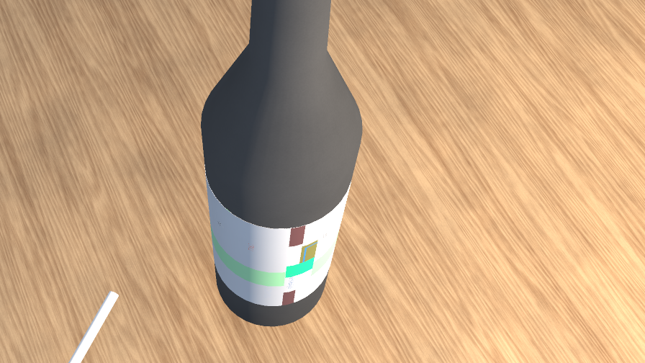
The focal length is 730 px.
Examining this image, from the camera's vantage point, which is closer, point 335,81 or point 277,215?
point 335,81

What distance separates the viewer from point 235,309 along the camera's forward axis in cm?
48.1

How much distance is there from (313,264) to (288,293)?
3.4cm

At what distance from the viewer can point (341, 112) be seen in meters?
0.319

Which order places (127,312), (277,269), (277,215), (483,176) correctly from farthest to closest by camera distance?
(483,176) → (127,312) → (277,269) → (277,215)

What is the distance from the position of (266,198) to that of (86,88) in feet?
0.969

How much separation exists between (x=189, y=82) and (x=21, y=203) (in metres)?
0.156

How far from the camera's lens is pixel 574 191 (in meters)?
0.560

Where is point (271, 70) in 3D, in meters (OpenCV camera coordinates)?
(-0.020, -0.043, 0.287)

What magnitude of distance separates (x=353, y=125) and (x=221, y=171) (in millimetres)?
63

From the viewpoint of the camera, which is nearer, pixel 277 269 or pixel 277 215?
pixel 277 215

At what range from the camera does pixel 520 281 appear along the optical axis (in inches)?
20.46

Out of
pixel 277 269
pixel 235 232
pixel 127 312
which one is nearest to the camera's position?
pixel 235 232

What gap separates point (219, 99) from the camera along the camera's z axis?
1.054 ft

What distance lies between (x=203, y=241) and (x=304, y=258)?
138 millimetres

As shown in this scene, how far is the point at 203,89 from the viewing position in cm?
57.6

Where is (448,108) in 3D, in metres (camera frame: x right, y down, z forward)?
(0.102, -0.059, 0.589)

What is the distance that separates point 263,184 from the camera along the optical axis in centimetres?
32.3

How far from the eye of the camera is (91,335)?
46.8 centimetres

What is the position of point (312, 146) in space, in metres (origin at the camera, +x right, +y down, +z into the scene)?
(-0.004, -0.015, 0.314)

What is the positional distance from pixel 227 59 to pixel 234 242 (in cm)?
24.6

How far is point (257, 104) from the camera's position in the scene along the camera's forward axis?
0.987ft
